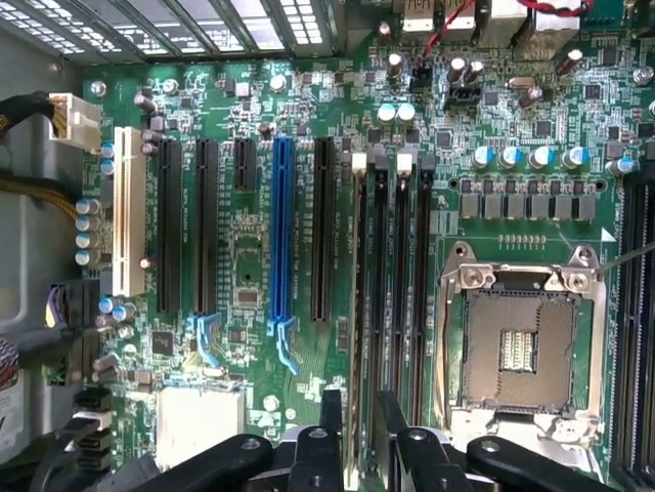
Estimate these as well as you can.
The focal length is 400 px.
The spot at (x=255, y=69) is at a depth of 8.2 inches.
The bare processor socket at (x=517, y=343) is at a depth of 7.6 inches.
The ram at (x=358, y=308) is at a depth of 8.0 inches.
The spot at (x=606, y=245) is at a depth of 7.4 inches.
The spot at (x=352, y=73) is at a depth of 7.9 inches.
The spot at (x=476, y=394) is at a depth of 7.7 inches.
